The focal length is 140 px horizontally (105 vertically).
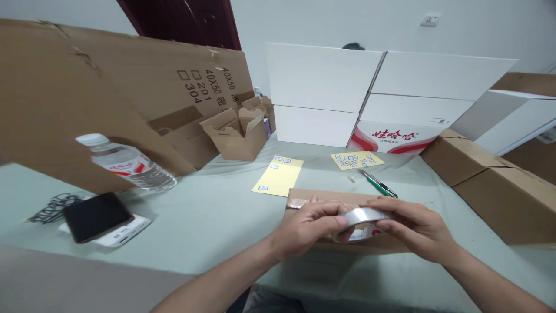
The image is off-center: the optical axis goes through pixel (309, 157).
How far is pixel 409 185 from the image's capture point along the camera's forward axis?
499 millimetres

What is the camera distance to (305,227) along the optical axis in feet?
0.445

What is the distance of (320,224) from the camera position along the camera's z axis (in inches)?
5.30

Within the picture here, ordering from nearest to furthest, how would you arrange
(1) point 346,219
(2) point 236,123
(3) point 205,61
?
(1) point 346,219 → (3) point 205,61 → (2) point 236,123

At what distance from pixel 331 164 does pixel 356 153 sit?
166 millimetres

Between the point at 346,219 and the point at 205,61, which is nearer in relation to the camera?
the point at 346,219

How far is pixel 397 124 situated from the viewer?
552 millimetres

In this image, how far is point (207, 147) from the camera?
52.2cm

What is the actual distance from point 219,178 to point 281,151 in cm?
26.0

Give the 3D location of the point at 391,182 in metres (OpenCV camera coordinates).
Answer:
(0.305, 0.125, 0.512)

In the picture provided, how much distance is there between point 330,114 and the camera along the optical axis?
107.8 centimetres

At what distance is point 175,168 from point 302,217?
0.485 m

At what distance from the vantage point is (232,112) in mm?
556

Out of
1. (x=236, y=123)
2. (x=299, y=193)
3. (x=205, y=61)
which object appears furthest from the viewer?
(x=236, y=123)

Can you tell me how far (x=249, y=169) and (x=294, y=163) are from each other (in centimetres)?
16.5

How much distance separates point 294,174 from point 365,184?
257 mm

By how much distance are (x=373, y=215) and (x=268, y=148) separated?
0.555 m

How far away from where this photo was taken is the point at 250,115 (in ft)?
1.943

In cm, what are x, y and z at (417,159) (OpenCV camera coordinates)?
(49.7, 1.7, 63.6)

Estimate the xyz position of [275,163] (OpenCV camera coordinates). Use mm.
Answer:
(-135, 33, 530)

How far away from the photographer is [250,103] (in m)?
0.637

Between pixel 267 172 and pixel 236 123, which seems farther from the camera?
pixel 236 123

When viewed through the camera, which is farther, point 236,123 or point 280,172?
point 236,123
